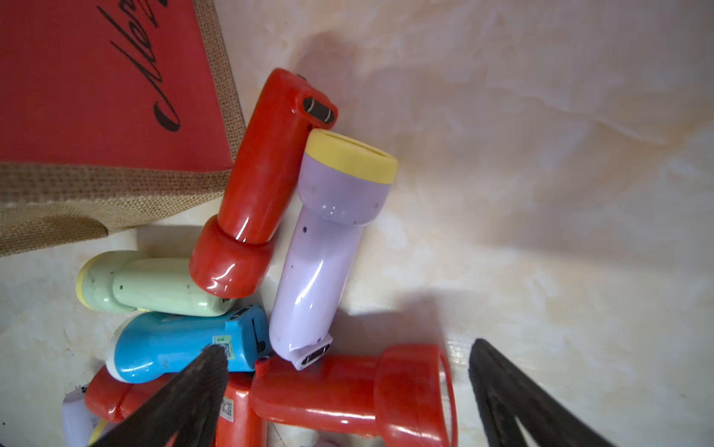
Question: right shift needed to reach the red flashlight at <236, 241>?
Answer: no

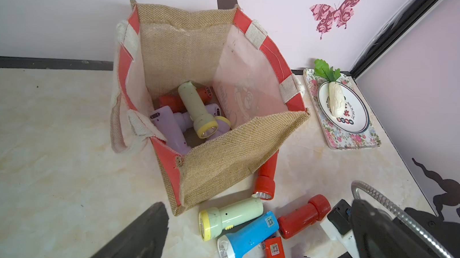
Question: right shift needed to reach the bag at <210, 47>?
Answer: no

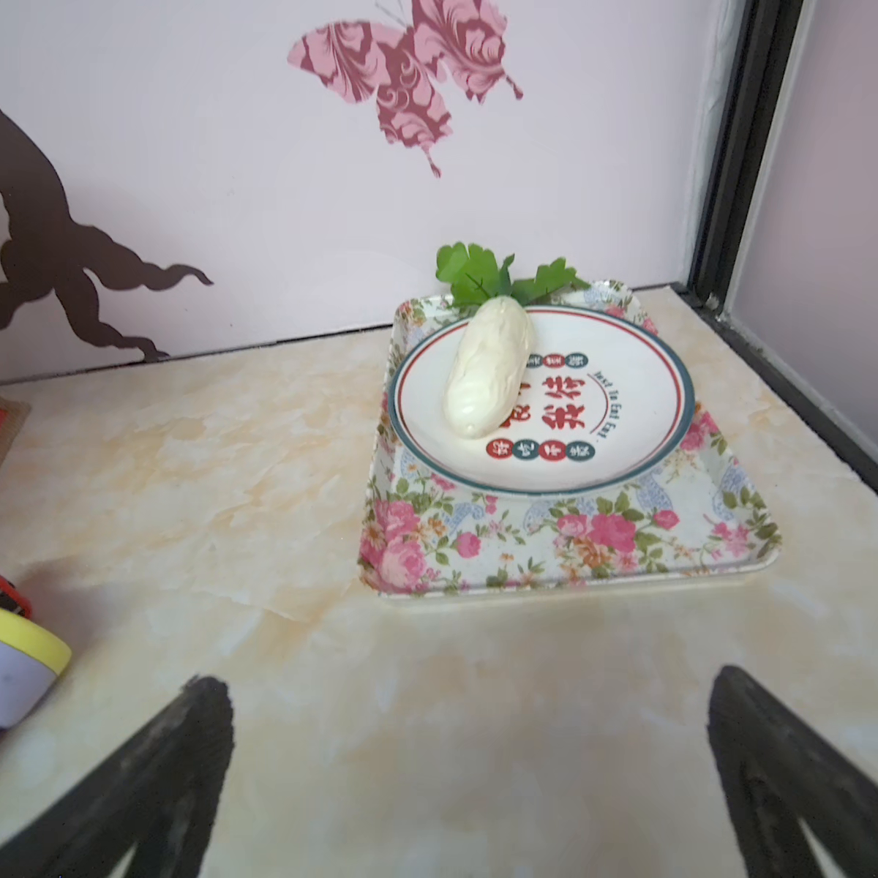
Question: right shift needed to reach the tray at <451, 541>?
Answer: no

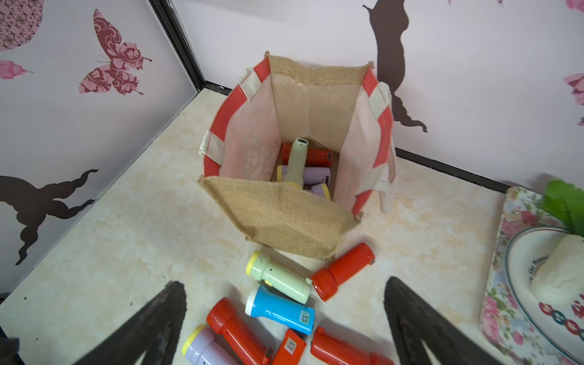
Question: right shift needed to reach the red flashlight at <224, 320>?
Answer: no

